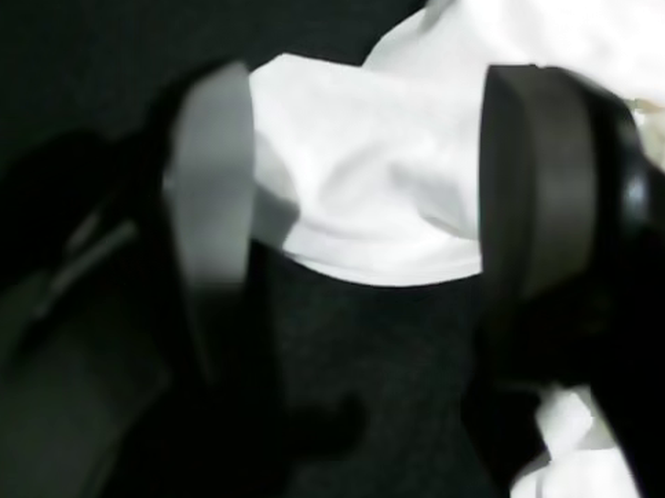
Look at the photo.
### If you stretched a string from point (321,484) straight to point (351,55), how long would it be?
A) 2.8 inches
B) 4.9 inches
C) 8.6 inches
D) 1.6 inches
B) 4.9 inches

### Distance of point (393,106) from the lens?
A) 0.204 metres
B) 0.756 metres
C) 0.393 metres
A) 0.204 metres

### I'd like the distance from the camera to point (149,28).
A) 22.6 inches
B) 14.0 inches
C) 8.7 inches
C) 8.7 inches

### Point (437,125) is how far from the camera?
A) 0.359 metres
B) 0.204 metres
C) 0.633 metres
B) 0.204 metres

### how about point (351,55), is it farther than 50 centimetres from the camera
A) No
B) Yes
A) No

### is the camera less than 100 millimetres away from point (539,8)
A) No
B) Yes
A) No

